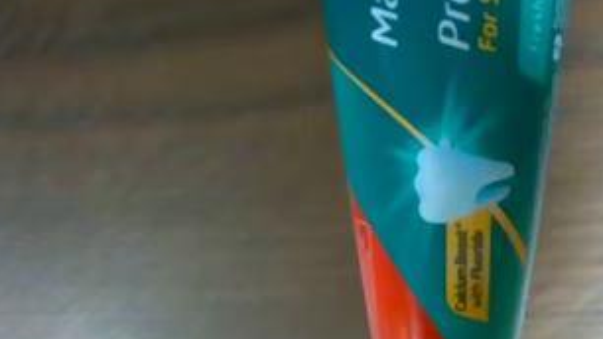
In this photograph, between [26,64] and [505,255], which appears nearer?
[505,255]

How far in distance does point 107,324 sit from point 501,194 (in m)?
0.07

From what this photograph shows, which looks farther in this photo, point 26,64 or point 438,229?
point 26,64

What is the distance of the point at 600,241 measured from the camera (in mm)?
79

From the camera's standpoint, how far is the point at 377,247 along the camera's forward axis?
0.07 meters

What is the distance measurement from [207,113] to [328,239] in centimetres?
2.3

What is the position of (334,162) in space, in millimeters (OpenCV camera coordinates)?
(5, -1, 86)

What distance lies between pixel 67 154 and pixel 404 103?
0.05 m

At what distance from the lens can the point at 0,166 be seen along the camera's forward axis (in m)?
0.10

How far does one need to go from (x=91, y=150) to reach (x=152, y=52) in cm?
1.8

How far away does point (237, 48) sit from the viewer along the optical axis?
86mm

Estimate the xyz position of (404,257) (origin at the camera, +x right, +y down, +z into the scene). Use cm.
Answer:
(1.2, 1.0, 7.2)

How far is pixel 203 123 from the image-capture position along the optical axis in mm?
90

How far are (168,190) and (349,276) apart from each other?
0.093ft

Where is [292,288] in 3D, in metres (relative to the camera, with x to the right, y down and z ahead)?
(-0.001, 0.017, 0.094)

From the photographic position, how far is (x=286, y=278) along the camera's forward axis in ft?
0.31

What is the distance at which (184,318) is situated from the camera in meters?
0.10

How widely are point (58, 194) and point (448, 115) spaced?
6.1cm

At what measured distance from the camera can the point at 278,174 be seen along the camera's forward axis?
0.09 metres

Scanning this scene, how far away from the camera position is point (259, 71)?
0.09 metres
